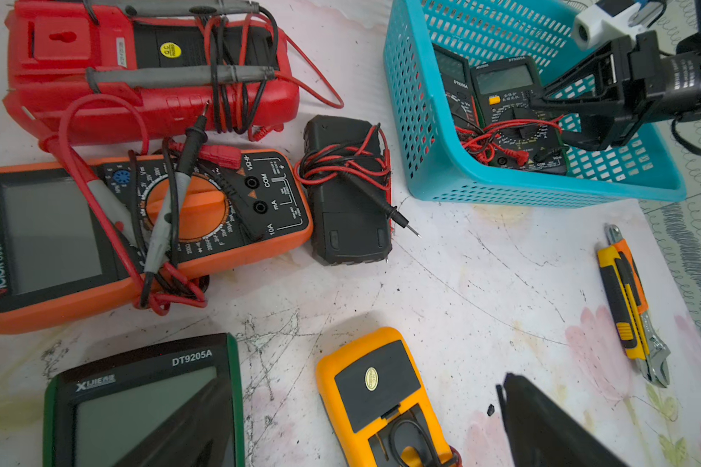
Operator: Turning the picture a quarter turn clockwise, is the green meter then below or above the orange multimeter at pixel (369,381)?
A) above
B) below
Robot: A) above
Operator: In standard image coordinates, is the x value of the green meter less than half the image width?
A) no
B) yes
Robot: B) yes
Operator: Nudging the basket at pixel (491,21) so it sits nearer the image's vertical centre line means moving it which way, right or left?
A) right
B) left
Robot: B) left
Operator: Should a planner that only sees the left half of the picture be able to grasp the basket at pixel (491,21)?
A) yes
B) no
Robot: B) no
